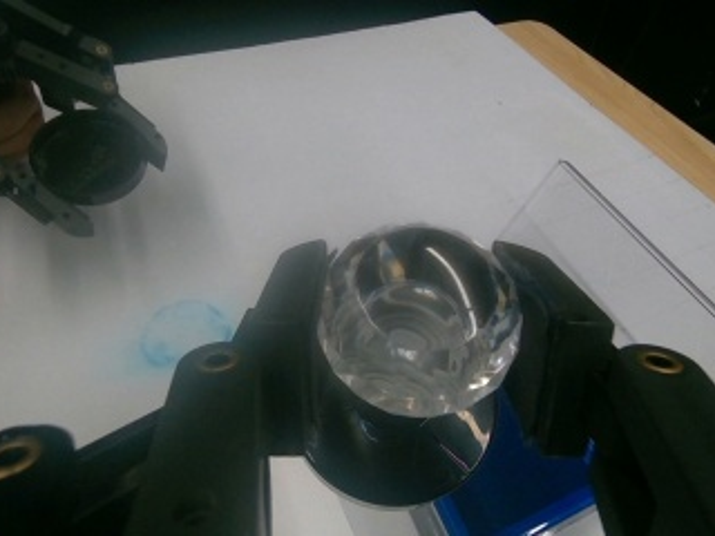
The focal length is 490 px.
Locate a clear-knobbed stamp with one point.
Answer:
[416, 320]

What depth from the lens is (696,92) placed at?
1.39 meters

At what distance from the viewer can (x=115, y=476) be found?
64mm

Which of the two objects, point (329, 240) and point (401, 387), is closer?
point (401, 387)

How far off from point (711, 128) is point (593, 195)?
5.710ft

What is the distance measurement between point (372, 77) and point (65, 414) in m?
0.36

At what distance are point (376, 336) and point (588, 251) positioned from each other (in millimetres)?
195

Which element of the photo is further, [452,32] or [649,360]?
[452,32]

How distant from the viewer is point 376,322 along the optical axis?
0.270 ft

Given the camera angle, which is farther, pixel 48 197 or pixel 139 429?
pixel 48 197

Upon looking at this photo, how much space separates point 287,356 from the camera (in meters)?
0.08

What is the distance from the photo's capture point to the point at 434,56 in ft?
1.57

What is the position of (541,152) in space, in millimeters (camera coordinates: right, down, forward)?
(151, -94, 393)

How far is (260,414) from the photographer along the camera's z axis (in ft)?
0.21

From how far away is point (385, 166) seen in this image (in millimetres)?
371

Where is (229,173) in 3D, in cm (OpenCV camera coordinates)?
(-9.4, -6.9, 35.7)

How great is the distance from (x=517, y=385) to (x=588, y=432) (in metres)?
0.01

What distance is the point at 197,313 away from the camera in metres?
0.28
